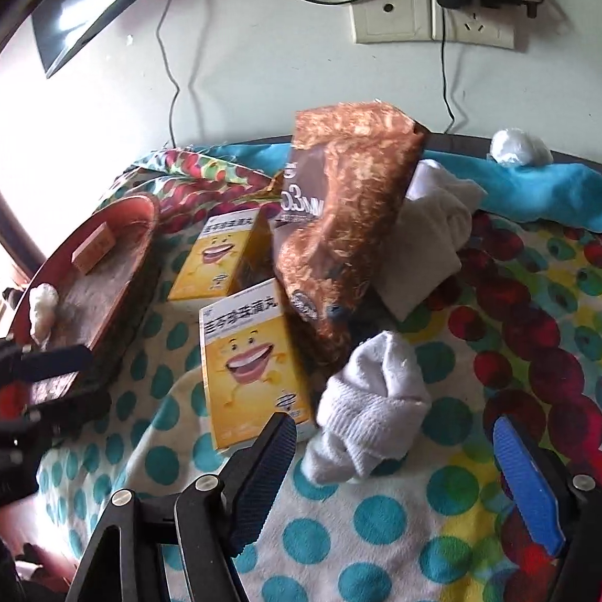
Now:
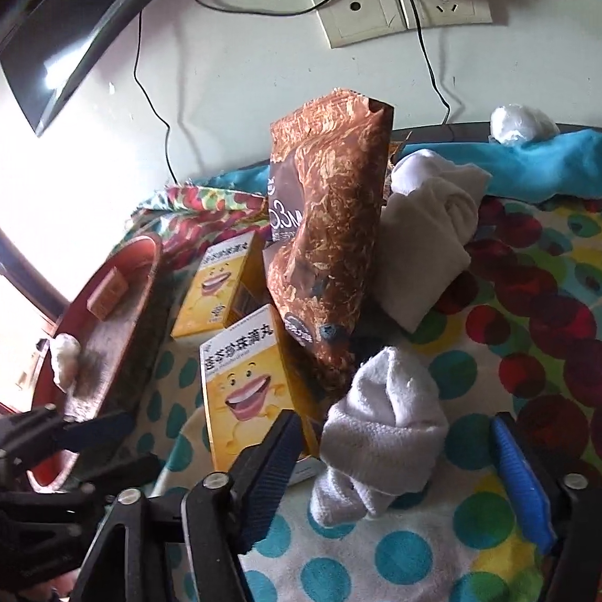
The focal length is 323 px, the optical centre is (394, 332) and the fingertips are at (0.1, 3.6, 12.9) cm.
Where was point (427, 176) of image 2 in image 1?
[434, 187]
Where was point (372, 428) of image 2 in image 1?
[370, 397]
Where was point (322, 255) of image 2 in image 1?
[344, 244]
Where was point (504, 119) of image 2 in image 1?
[505, 142]
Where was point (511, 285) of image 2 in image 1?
[490, 292]
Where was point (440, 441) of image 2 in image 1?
[422, 416]
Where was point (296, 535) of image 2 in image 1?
[281, 495]
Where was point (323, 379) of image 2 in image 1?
[318, 355]
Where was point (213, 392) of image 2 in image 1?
[213, 355]
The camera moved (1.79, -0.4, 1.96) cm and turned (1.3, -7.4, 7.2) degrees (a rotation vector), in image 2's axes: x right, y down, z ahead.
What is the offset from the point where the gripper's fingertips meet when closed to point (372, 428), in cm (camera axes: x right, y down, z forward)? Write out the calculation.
In image 1: (370, 397)
Lens distortion: small
With the camera's turn undone = (370, 397) rotated by (-1.3, 7.4, -7.2) degrees = (421, 405)
Parallax in x = 421 − 372 = 49 px
Pixels from centre = 421 − 394 = 27 px
Depth = (focal length × move right − pixels from centre × move ahead) / parallax = (323 × 1.79 − 27 × 1.96) / 49 = (578.17 − 52.92) / 49 = 525.25 / 49 = 10.7 cm
Right of the camera = (x − centre x) × depth / focal length = (372 − 394) × 10.7 / 323 = -0.7 cm
Down from the camera = (y − centre y) × depth / focal length = (428 − 332) × 10.7 / 323 = 3.2 cm
From the fingertips = (right, down, depth) − fingertips = (-0.7, 3.2, 10.7) − (0.1, 3.6, 12.9) = (-0.8, -0.4, -2.2) cm
Between the fingers? yes
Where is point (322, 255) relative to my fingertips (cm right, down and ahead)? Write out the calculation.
In image 1: (344, 244)
Lens distortion: small
With the camera's turn undone = (344, 244) rotated by (-1.3, 7.4, -7.2) degrees = (376, 257)
Parallax in x = 376 − 322 = 54 px
Pixels from centre = 376 − 394 = -18 px
Depth = (focal length × move right − pixels from centre × move ahead) / parallax = (323 × 1.79 − (-18) × 1.96) / 54 = (578.17 − (-35.28)) / 54 = 613.45 / 54 = 11.4 cm
Right of the camera = (x − centre x) × depth / focal length = (322 − 394) × 11.4 / 323 = -2.5 cm
Down from the camera = (y − centre y) × depth / focal length = (255 − 332) × 11.4 / 323 = -2.7 cm
From the fingertips = (right, down, depth) − fingertips = (-2.5, -2.7, 11.4) − (0.1, 3.6, 12.9) = (-2.6, -6.3, -1.5) cm
Between the fingers? no
